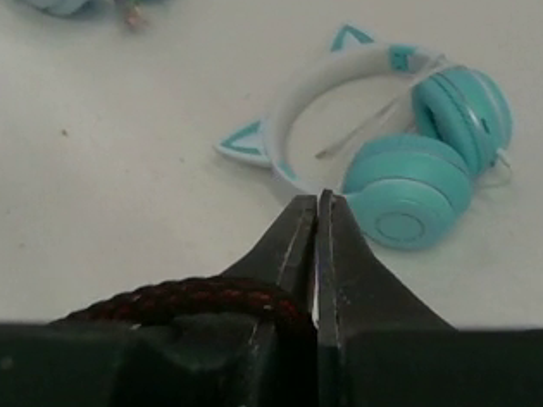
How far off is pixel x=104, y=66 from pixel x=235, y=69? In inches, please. 4.6 in.
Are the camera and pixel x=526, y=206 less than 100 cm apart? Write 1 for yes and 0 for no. 1
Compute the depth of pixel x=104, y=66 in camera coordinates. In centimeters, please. 61.4 cm.
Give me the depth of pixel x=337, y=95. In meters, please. 0.572 m.
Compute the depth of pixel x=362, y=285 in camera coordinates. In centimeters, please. 9.5 cm.
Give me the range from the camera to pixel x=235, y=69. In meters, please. 0.599 m.
